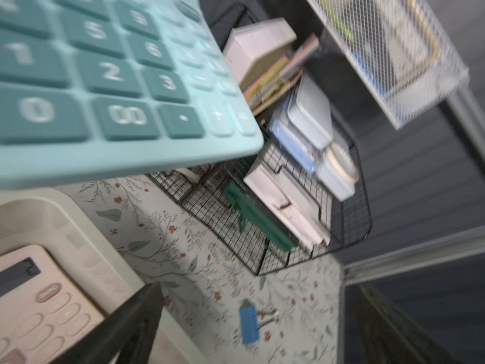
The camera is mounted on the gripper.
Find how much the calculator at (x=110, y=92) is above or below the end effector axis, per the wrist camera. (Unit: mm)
Looks like 80 millimetres up.
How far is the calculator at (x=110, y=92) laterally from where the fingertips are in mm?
For the calculator at (x=110, y=92): 57 millimetres left.
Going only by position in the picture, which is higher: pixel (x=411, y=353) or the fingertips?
In the picture, the fingertips appear higher than pixel (x=411, y=353).
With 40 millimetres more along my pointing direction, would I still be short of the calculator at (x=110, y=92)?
No
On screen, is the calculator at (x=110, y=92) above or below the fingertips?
In the photo, the calculator at (x=110, y=92) is above the fingertips.
